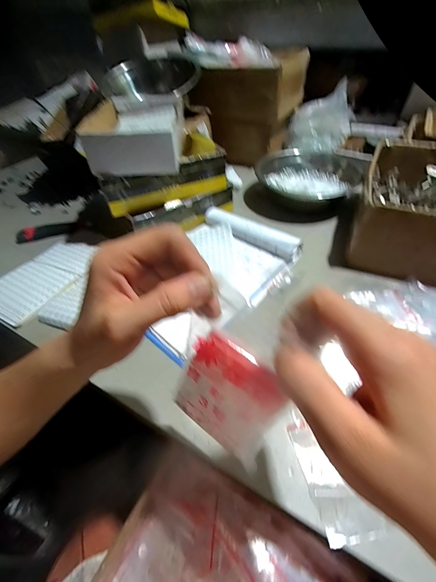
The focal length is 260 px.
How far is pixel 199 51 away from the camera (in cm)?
69.3

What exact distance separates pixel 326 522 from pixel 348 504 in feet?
0.098

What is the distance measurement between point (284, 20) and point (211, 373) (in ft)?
3.407

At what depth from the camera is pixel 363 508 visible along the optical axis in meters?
0.263

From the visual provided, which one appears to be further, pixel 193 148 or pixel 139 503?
pixel 193 148

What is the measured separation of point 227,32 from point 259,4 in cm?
11.4

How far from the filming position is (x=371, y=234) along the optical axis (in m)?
0.442

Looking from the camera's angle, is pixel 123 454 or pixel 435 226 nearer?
pixel 435 226

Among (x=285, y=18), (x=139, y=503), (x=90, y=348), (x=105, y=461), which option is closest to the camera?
(x=90, y=348)

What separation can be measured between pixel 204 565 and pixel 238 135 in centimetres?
88.9

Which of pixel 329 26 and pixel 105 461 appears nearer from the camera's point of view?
pixel 329 26

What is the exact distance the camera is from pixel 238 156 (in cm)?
79.7

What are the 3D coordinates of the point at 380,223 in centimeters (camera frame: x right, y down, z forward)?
(26.4, -10.9, 42.7)

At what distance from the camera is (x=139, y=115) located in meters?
0.563

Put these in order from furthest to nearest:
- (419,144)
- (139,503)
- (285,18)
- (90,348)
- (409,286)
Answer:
1. (285,18)
2. (419,144)
3. (409,286)
4. (139,503)
5. (90,348)

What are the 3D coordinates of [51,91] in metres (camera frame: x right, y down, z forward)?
(-0.710, -0.850, 1.121)

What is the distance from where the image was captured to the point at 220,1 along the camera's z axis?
0.800 m

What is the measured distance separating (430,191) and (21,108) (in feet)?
5.719

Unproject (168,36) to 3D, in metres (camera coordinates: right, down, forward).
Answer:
(-0.157, -0.809, 0.836)

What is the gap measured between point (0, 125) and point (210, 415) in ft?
5.090

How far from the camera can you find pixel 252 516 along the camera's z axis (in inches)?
12.36

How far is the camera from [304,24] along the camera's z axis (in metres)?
0.765

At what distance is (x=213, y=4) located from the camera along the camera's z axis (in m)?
0.804
